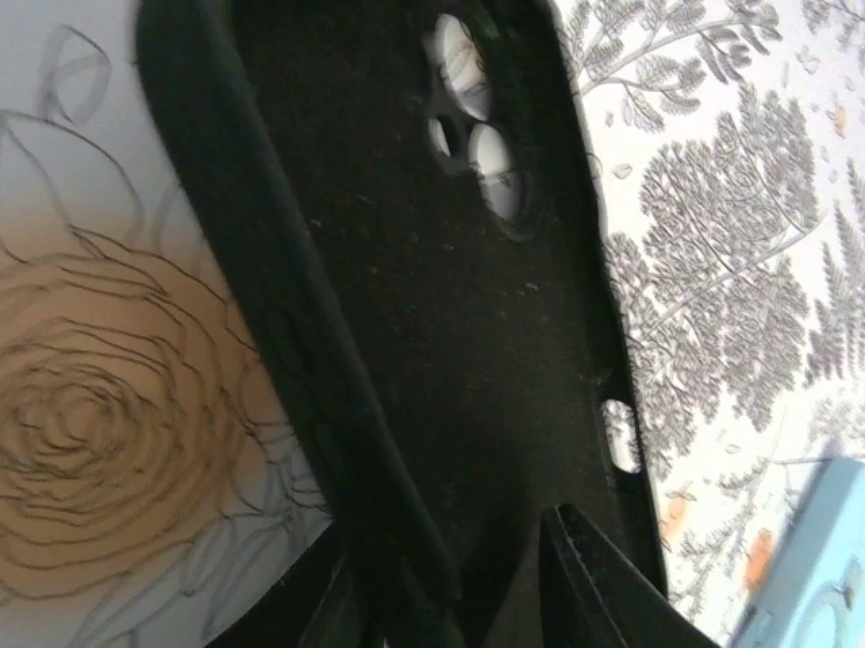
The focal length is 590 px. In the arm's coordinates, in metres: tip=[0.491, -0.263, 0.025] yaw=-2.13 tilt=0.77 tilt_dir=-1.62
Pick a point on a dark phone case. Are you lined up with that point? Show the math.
Dark phone case: pixel (429, 311)
Spot straight below the gripper: (456, 529)
Error right in the picture ≈ -0.003 m
Error up in the picture ≈ 0.036 m
Picture right, in the arm's axes = (cos(yaw), sin(yaw)) = (cos(-2.13), sin(-2.13)) = (-0.531, -0.848)
Picture up, in the arm's axes = (-sin(yaw), cos(yaw)) = (0.848, -0.531)
Move = error right · picture right + error up · picture up = -0.003 · (-0.531, -0.848) + 0.036 · (0.848, -0.531) = (0.032, -0.017) m
New position = tip + move = (0.491, -0.263) + (0.032, -0.017) = (0.523, -0.280) m
Length of the move = √(0.032² + (-0.017)²) = 0.036 m
Lined up (within 0.02 m)? 0.036 ≥ 0.02, so no
